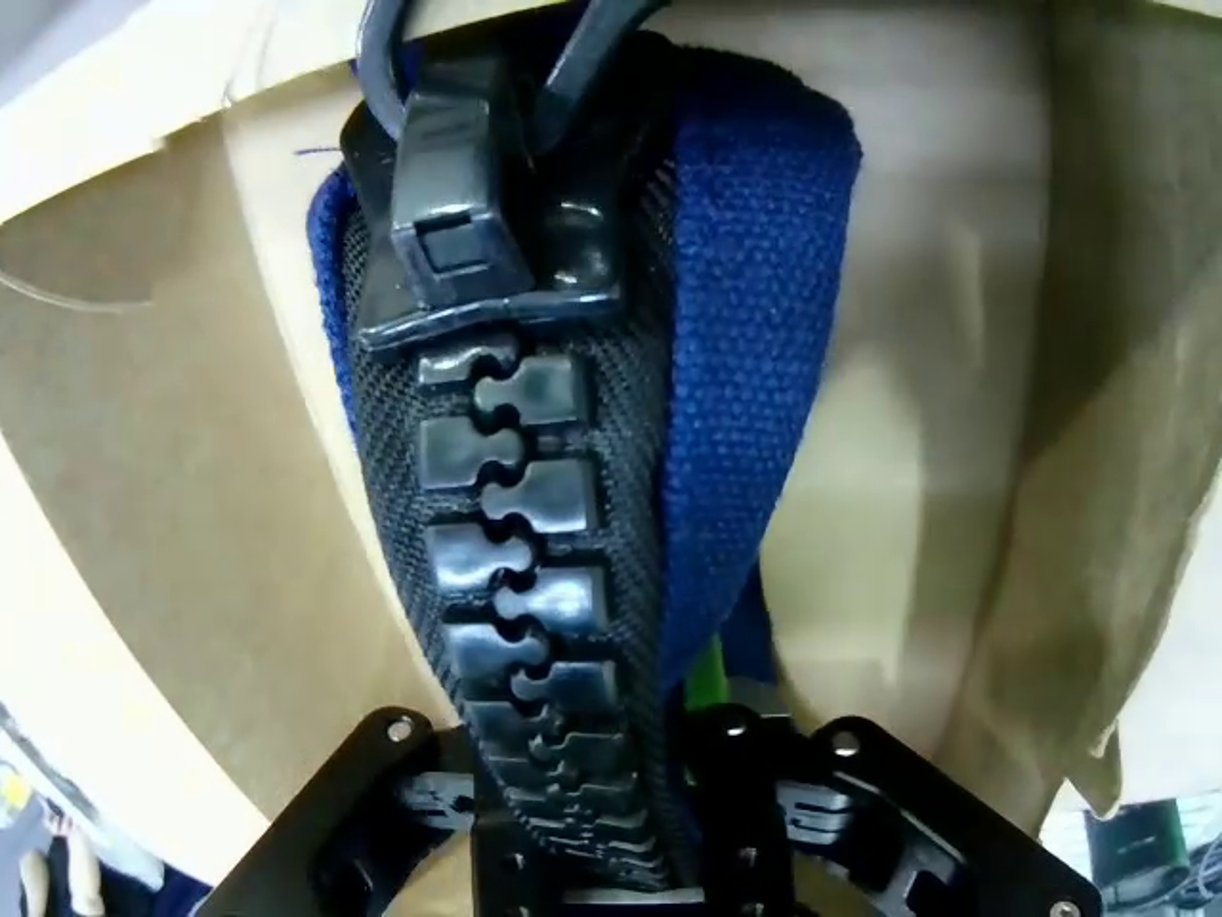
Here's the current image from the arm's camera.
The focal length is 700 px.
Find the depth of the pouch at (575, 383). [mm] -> 58 millimeters
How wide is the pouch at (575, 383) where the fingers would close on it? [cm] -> 4 centimeters
